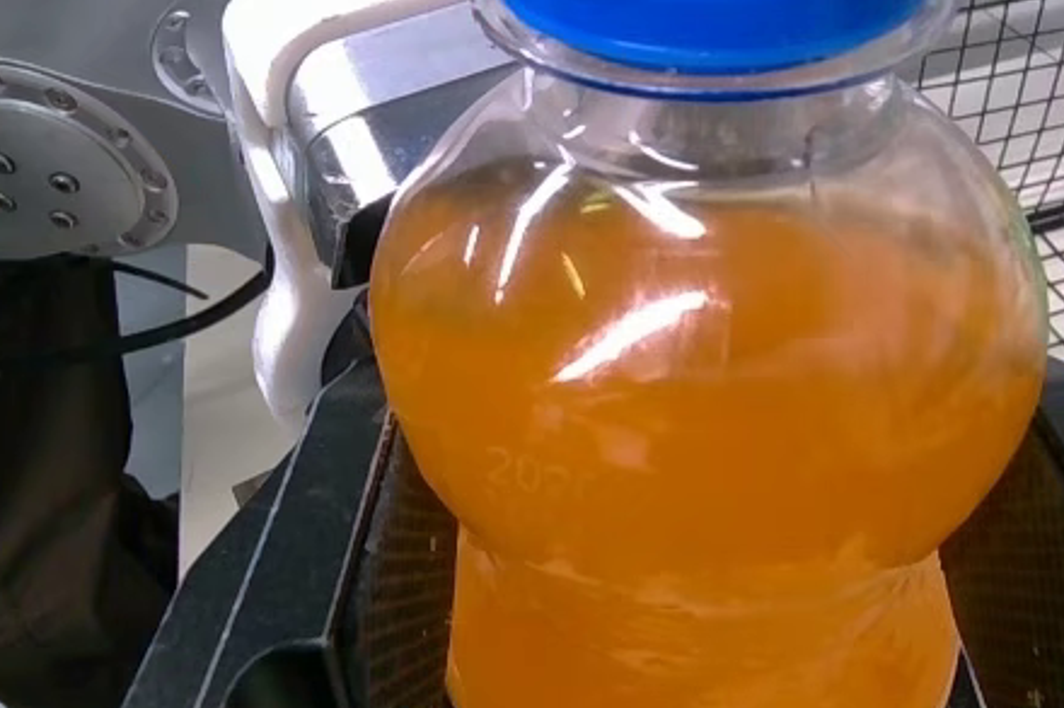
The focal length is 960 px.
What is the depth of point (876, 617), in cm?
8.0
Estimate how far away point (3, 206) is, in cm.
20.2
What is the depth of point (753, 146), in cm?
6.1
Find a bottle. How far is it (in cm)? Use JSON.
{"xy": [709, 293], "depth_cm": 6.2}
